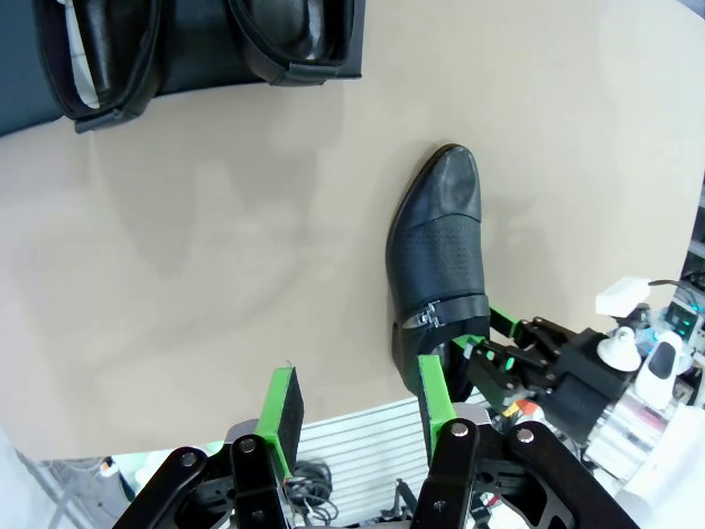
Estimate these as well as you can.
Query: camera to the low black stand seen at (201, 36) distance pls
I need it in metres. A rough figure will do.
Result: 0.23 metres.
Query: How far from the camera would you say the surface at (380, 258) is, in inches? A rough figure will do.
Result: 17 inches.
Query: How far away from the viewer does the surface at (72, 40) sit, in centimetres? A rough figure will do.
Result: 17 centimetres.
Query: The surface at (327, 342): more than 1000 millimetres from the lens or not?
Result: Nope.
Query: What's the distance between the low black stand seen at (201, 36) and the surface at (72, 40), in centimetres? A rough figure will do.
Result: 9 centimetres.
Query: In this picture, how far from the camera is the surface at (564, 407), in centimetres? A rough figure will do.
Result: 29 centimetres.
